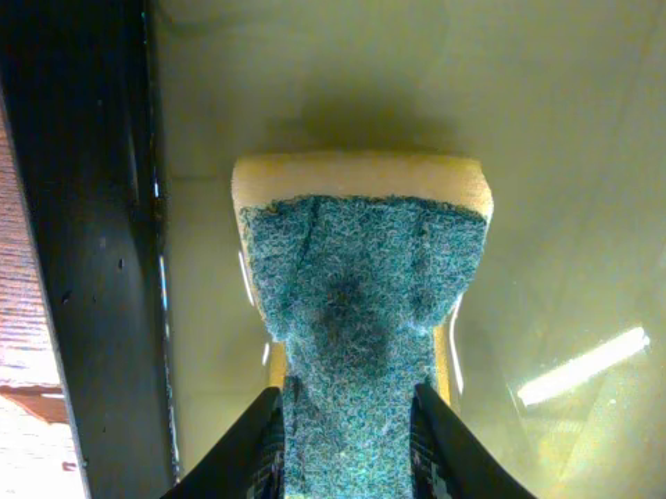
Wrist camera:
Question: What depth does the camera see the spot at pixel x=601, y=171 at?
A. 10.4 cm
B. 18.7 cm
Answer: A

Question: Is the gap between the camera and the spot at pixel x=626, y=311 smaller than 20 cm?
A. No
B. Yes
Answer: B

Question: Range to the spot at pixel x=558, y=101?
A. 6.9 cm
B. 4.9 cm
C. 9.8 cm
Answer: C

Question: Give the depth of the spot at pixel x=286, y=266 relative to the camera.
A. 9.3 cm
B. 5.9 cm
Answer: A

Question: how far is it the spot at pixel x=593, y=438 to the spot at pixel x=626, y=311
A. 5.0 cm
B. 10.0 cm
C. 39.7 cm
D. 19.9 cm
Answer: A

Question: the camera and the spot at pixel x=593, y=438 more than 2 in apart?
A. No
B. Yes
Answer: B

